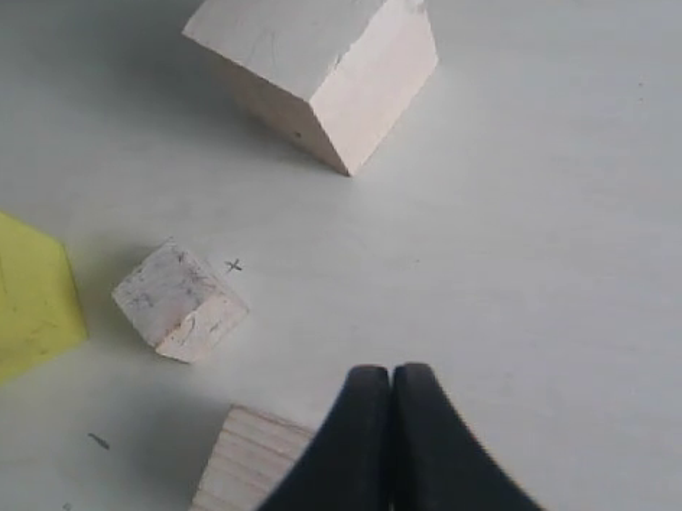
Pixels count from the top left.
3D distance between the small block @ (257, 449) and the smallest cube @ (174, 299) (centimetres): 8.2
width across the smallest cube @ (174, 299) (centimetres): 5.3
